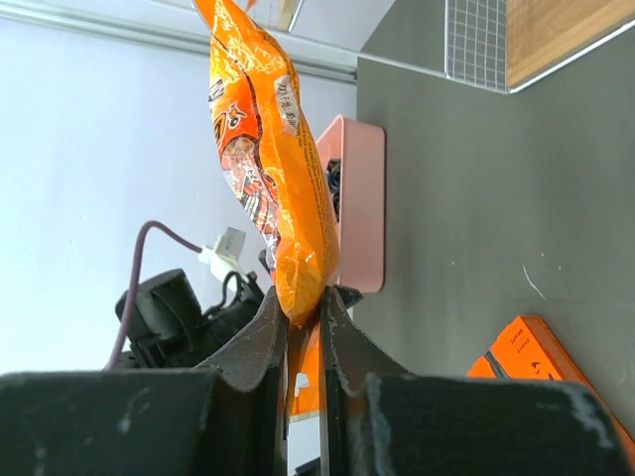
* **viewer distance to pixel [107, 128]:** 74.1 cm
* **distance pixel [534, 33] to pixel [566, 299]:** 24.5 cm
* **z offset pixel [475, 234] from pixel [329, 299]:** 31.1 cm
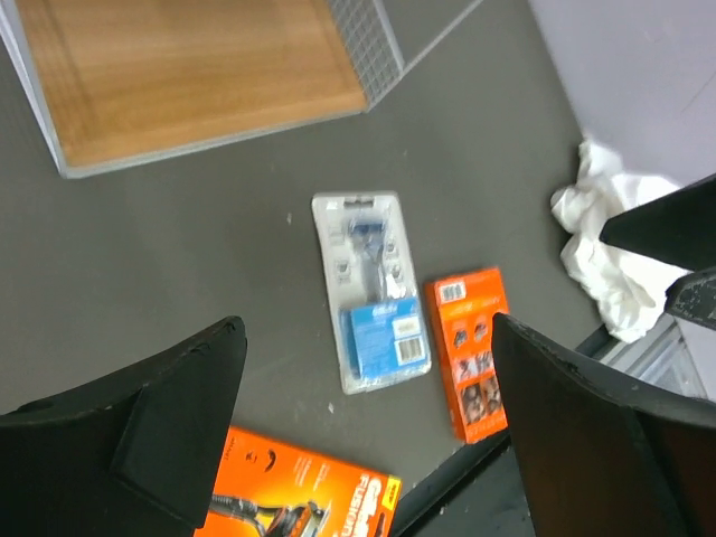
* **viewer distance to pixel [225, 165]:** 40.3 cm
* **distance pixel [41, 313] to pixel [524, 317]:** 50.5 cm
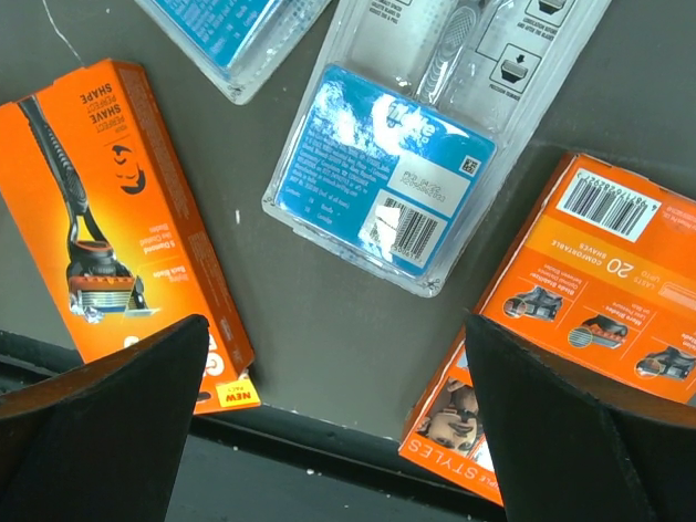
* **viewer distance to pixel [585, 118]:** 18.9 cm
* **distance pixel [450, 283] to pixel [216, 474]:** 21.1 cm
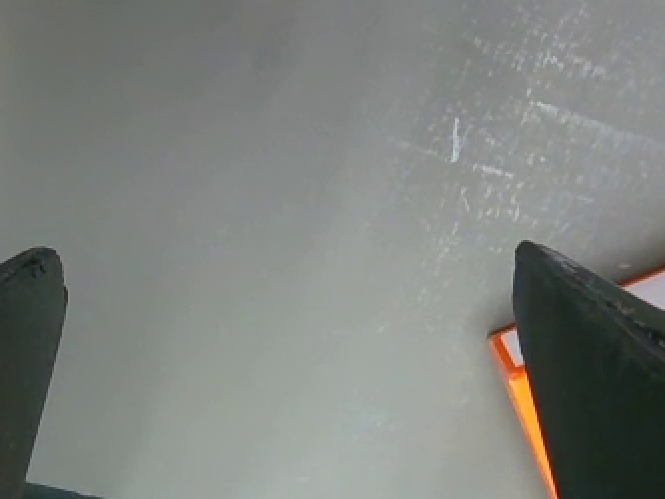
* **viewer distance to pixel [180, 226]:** 24.4 cm
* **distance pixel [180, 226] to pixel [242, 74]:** 5.3 cm
